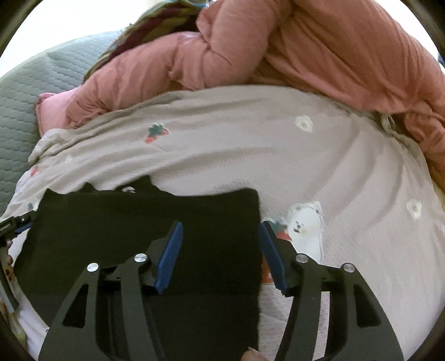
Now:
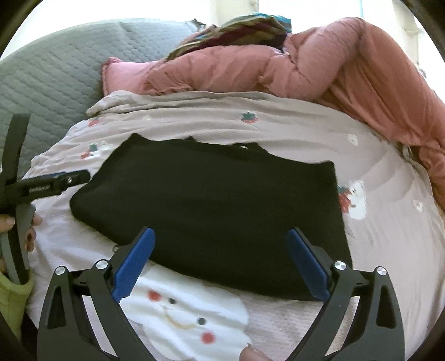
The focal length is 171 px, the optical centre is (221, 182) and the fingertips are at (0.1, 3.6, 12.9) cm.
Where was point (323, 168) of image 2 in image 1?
[237, 202]
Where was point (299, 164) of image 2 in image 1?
[200, 201]
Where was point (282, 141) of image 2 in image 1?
[191, 159]
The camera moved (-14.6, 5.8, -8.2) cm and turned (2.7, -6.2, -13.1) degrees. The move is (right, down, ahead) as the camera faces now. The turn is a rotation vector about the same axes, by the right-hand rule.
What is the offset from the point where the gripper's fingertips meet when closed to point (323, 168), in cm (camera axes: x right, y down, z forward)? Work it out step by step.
Match in image 1: (237, 202)
Lens distortion: too large to triangulate
Estimated depth ≈ 24.5 cm
Right of the camera ≈ 16.9 cm
Down from the camera ≈ -2.3 cm
Offset = (right, down, depth) - fingertips = (16.9, -2.3, 24.5) - (0.1, 3.6, 12.9) = (16.8, -5.9, 11.6) cm
Would closing now pinch that exact spot? no
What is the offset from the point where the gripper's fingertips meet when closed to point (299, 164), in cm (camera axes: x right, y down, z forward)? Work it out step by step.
Match in image 1: (200, 201)
Lens distortion: too large to triangulate
Estimated depth ≈ 26.5 cm
Right of the camera ≈ 13.2 cm
Down from the camera ≈ -3.0 cm
Offset = (right, down, depth) - fingertips = (13.2, -3.0, 26.5) - (0.1, 3.6, 12.9) = (13.1, -6.6, 13.6) cm
Would closing now pinch that exact spot? no
